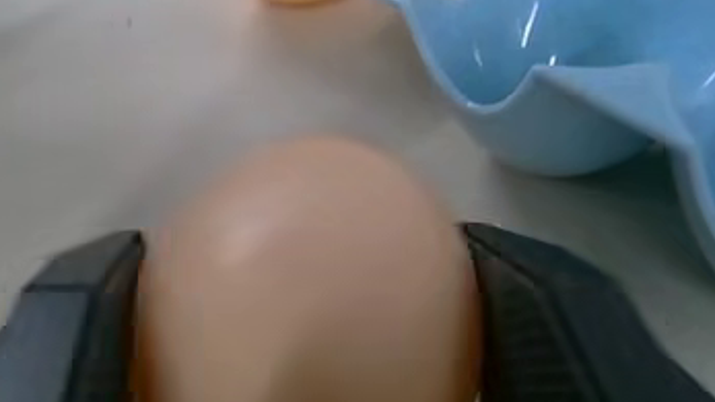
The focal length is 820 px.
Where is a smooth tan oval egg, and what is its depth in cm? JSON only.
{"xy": [299, 337], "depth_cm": 8.0}
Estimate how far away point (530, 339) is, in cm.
7.9
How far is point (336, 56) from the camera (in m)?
0.177
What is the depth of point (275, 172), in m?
0.093
